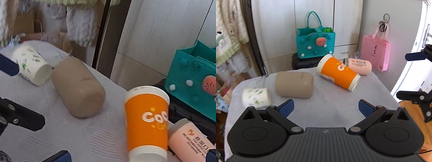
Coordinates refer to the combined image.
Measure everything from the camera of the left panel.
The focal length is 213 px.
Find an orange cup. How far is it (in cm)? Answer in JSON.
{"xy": [147, 128], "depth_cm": 33.5}
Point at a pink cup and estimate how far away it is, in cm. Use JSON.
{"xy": [191, 147], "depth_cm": 35.0}
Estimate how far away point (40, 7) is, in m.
1.349
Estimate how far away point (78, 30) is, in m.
1.082
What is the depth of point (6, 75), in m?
0.414
